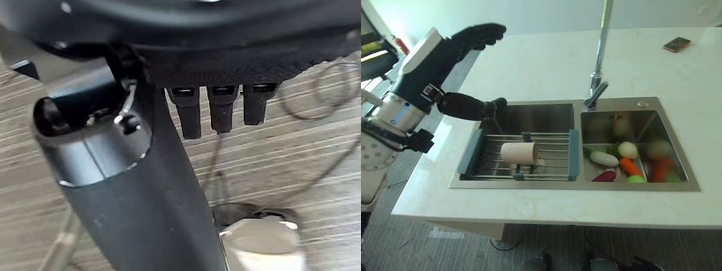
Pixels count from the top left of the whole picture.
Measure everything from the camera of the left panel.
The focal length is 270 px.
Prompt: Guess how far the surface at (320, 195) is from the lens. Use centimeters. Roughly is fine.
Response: 55

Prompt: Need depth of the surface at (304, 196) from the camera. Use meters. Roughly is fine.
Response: 0.55

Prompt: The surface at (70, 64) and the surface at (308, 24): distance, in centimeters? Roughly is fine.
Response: 6

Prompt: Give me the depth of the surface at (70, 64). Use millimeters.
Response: 68

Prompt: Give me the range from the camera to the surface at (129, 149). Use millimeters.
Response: 70

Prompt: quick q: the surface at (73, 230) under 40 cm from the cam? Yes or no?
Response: No

